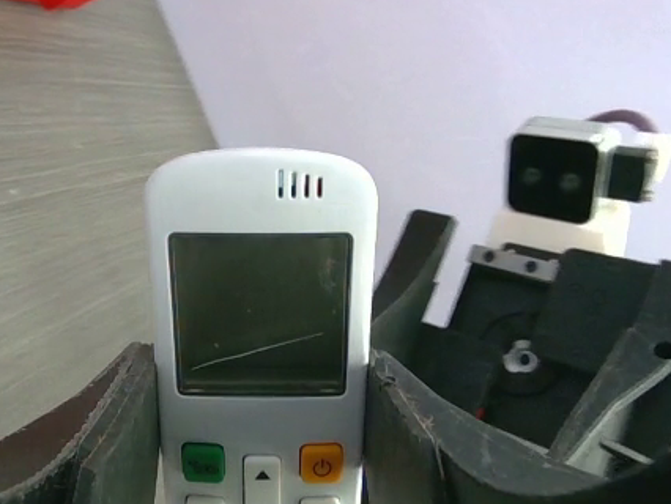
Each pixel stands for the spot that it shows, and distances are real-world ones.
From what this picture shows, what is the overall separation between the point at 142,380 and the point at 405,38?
0.659 metres

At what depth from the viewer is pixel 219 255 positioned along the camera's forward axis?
0.384 ft

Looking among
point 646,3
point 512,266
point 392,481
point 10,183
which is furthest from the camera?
point 646,3

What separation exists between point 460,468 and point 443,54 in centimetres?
68.4

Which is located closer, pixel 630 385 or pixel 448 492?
pixel 448 492

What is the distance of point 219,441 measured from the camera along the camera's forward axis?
125mm

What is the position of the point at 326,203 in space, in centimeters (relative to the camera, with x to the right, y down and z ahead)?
(-0.2, -0.9, 11.8)

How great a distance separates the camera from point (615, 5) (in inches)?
26.38

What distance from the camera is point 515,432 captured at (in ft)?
0.873

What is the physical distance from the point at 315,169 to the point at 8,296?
0.304m

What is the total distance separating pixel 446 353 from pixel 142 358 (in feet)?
0.586

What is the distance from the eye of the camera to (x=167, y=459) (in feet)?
0.413

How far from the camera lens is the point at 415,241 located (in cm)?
29.2

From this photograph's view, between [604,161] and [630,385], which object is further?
[604,161]

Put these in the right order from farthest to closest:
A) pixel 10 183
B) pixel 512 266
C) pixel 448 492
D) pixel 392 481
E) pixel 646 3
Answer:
1. pixel 646 3
2. pixel 10 183
3. pixel 512 266
4. pixel 392 481
5. pixel 448 492

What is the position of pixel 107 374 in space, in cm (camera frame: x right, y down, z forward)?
(-4.5, 2.4, 11.8)

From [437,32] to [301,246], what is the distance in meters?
0.641

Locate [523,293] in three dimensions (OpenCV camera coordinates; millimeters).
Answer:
(85, 19, 290)

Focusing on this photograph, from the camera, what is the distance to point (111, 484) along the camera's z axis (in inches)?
3.56

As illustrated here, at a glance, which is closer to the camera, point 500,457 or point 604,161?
point 500,457

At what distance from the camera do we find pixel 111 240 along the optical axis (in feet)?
1.525

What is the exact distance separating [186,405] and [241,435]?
1.3 centimetres

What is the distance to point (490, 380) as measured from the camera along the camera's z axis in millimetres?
271
